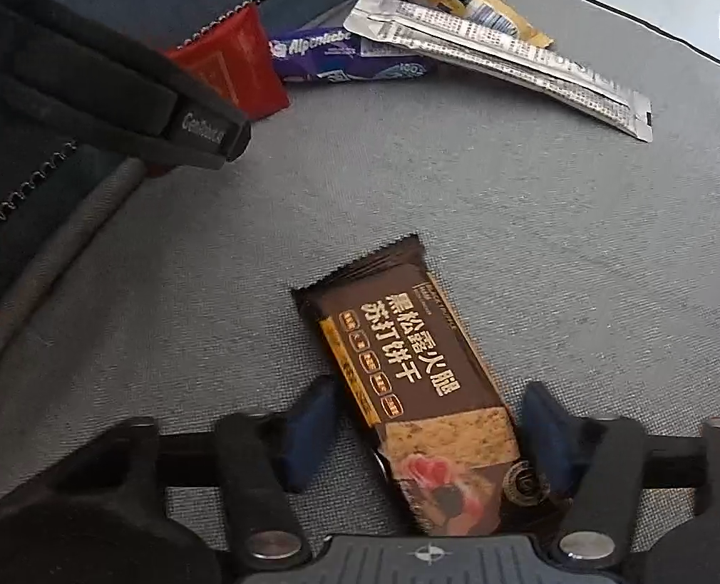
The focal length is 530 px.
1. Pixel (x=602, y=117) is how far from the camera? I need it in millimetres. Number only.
232
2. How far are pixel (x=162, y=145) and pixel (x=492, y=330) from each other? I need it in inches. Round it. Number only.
5
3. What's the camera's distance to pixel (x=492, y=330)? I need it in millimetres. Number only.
183
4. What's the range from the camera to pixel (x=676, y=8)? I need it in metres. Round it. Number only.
0.30
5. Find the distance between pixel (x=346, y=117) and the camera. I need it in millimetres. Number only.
246
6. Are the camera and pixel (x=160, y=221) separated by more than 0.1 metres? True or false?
True
